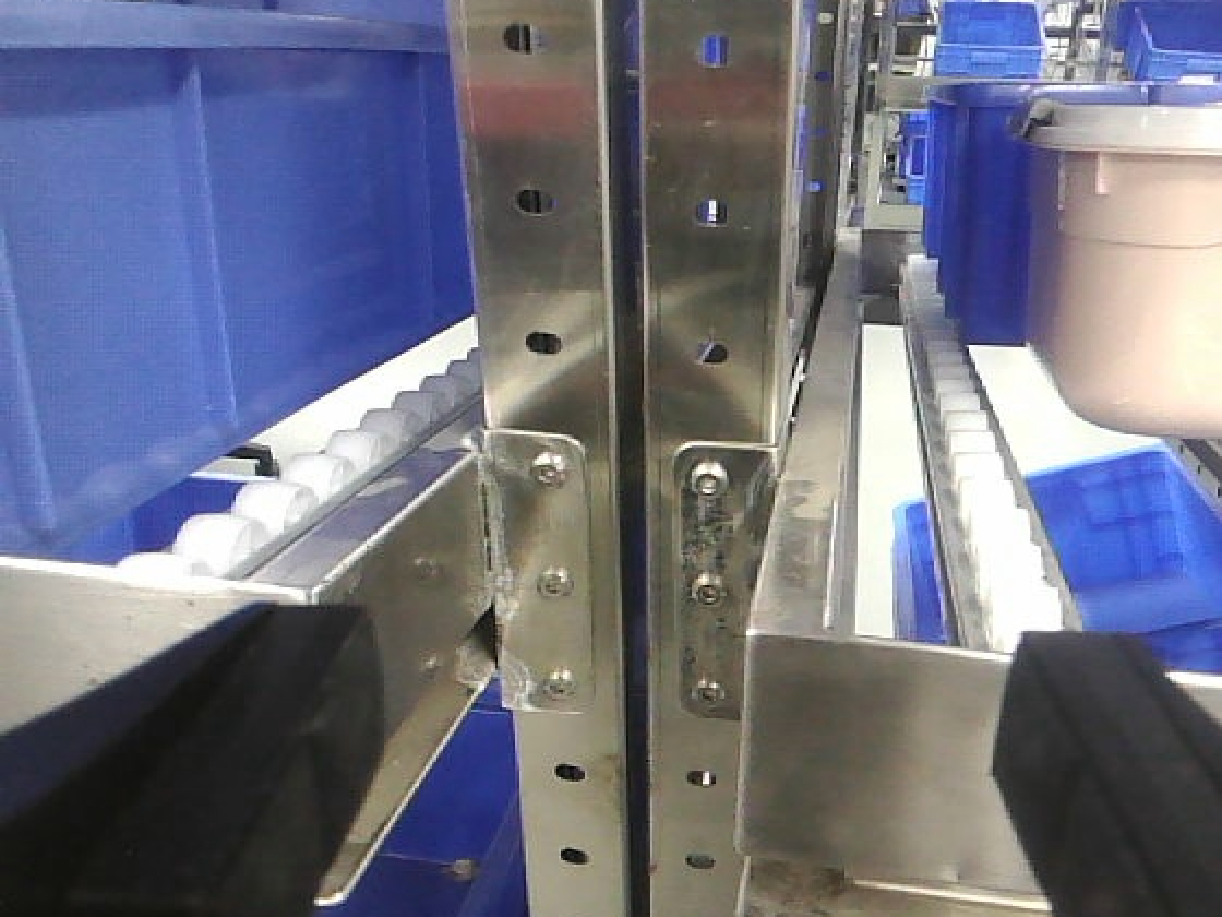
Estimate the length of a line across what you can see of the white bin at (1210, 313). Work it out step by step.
Physical size: about 15.6 cm
Endpoints: (1209, 435), (1213, 108)
Size in pixels = sqrt((1213 - 1209)^2 + (435 - 108)^2) = 327 px
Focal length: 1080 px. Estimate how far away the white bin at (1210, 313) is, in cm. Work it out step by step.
Distance from the camera = focal length * physical size / size in pixels = 1080 * 15.6 / 327 = 51.5 cm
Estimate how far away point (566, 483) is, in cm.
39.7
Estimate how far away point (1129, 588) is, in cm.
126.6
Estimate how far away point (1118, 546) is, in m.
1.342
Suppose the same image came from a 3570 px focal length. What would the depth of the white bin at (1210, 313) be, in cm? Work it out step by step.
Distance from the camera = focal length * physical size / size in pixels = 3570 * 15.6 / 327 = 170.3 cm
